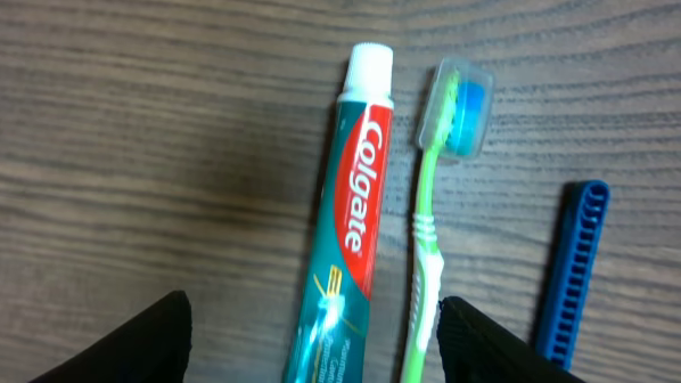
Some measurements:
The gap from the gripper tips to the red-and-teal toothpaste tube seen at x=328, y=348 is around 0.049 meters.
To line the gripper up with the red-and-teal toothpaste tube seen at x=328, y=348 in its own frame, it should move 0.005 meters right and 0.043 meters down.
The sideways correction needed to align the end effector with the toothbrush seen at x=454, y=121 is 0.050 meters right.
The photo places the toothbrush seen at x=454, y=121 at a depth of 0.134 meters.
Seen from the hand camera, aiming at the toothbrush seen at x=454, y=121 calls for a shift up.
